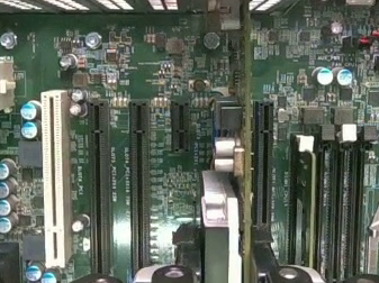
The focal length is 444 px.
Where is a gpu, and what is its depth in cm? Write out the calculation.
Pixel: (219, 234)
Edges: (203, 263), (241, 263)
Span in the image = 241 - 203 = 38 px
Physical span ≈ 1.1 cm
Distance = focal length × physical span / span in the image = 444 × 1.1 / 38 = 12.9 cm
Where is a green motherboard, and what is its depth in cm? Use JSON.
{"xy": [144, 59], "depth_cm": 22.1}
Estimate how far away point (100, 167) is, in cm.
22.4
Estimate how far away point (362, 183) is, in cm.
22.6
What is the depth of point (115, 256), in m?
0.228
